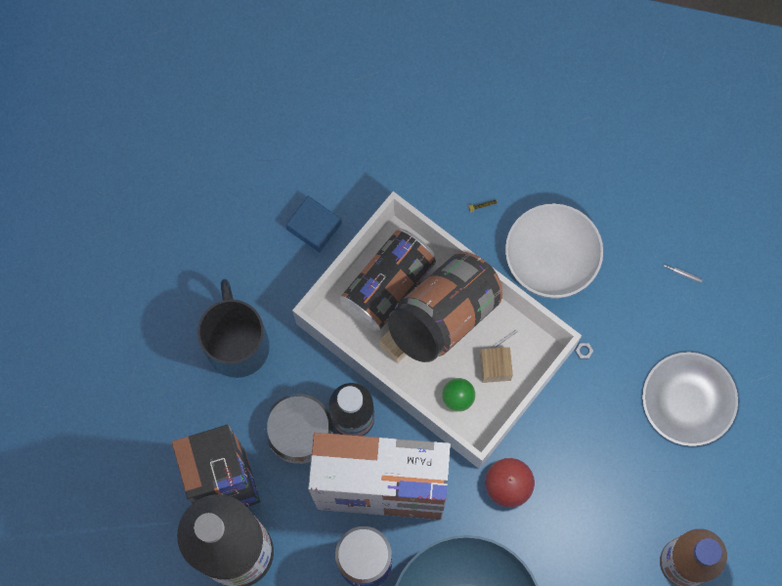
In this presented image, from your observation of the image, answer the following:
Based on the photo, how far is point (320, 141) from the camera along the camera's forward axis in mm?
2061

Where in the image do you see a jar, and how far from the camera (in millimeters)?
(445,307), 1864 millimeters

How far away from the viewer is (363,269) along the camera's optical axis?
201.4 centimetres

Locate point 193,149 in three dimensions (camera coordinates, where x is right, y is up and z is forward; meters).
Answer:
(-0.264, 0.191, 2.059)

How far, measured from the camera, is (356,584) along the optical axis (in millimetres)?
1847

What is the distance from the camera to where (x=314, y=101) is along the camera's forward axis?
207.6cm

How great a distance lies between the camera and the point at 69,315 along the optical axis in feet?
6.58

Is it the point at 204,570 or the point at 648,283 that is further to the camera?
the point at 648,283

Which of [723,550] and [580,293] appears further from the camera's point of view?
[580,293]

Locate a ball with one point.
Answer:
[458,395]

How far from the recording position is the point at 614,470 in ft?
6.40

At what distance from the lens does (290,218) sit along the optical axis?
6.592 feet

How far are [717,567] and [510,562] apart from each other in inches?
9.82

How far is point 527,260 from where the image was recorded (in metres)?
2.01

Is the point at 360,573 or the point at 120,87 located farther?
the point at 120,87

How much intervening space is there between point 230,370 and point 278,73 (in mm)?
422

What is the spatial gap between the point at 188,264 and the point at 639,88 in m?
0.65

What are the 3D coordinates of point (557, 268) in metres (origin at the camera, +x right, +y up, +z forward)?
(0.217, 0.032, 2.012)

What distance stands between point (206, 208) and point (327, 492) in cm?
47.4
